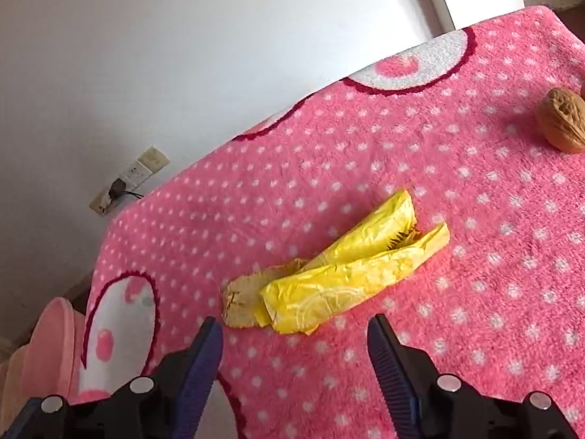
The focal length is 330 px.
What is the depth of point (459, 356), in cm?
12.0
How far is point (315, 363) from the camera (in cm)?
15.6
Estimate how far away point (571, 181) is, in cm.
12.0
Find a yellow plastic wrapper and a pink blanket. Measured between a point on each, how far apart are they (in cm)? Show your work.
Yellow plastic wrapper: pixel (386, 247), depth ≈ 14.7 cm
Pink blanket: pixel (573, 281), depth ≈ 10.3 cm
Difference across the image ≈ 8.1 cm
Depth difference = 14.7 - 10.3 = 4.4 cm
Straight-line distance = sqrt(difference across the image^2 + depth difference^2) = sqrt(8.1^2 + 4.4^2) = 9.2 cm
